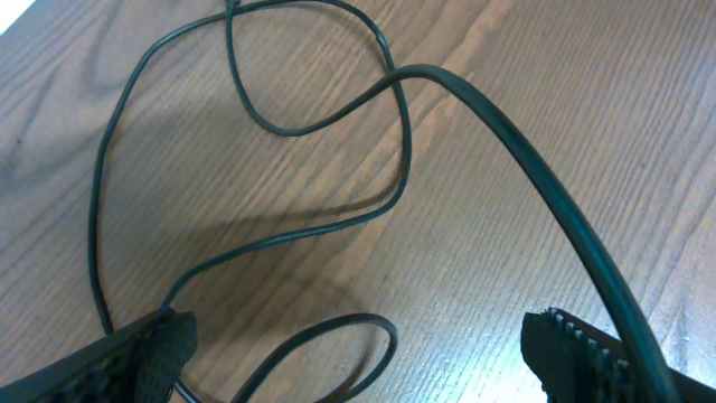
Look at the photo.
Q: Depth to pixel (67, 82), please. In millimetres, please. No need to be exact. Return JSON.
A: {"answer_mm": 279}
Q: Looking at this photo, what's the depth of pixel (194, 203)? In millimetres, please. No need to be exact. Return JSON.
A: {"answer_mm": 247}
Q: Relative to pixel (671, 309), how far back does pixel (150, 177) sit? In millimetres, please. No need to be exact. Return JSON.
A: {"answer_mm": 38}
Q: How far away from the viewer does pixel (476, 307) sit? In millimetres, please. No need to be exact. Return JSON.
A: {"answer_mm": 221}
Q: Estimate the camera's range to pixel (59, 271). In millimetres, please. No need to be exact. Return JSON.
A: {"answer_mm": 238}
Q: Give me the depth of pixel (295, 199). In millimetres, please. No need to be exact. Return JSON.
A: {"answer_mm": 245}
Q: Pixel (295, 199) is how far from pixel (194, 203)? In millimetres, please. No need to be exact. Return JSON.
A: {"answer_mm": 70}
Q: From pixel (671, 309), how far is pixel (59, 271)? In millimetres, please. No need to be exact. Return JSON.
A: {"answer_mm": 387}
